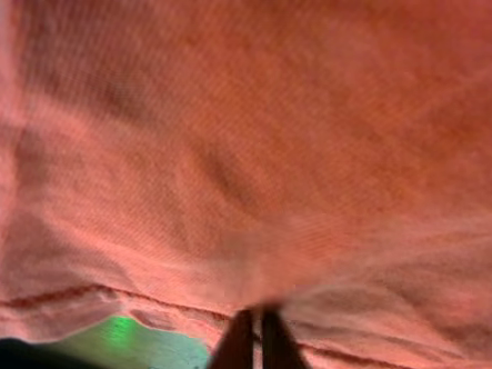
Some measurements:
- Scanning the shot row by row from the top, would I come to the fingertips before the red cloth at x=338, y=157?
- No
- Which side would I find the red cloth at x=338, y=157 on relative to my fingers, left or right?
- Right
